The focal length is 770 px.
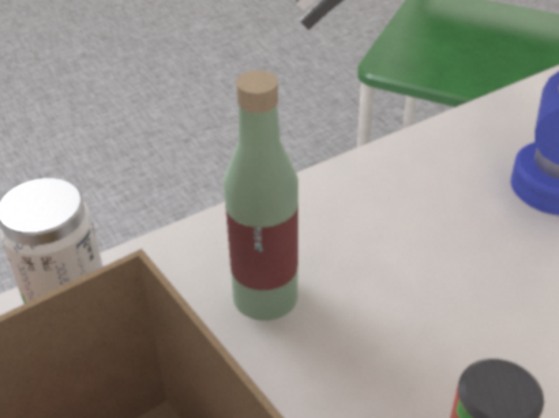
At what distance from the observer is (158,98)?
2.279 metres

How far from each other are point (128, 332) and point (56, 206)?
0.117m

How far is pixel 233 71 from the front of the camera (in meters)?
2.385

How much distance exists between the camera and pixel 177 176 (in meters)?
2.014

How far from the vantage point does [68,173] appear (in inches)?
79.84

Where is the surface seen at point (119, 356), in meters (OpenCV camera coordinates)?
(-0.115, 0.105, 0.559)

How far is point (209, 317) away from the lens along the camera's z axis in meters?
0.692

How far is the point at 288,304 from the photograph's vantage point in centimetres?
68.7

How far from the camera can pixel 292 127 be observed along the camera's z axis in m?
2.167

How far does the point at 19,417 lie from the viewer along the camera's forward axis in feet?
1.746

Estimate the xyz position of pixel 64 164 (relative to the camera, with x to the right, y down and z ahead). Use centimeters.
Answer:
(-56.5, -11.9, 205.7)
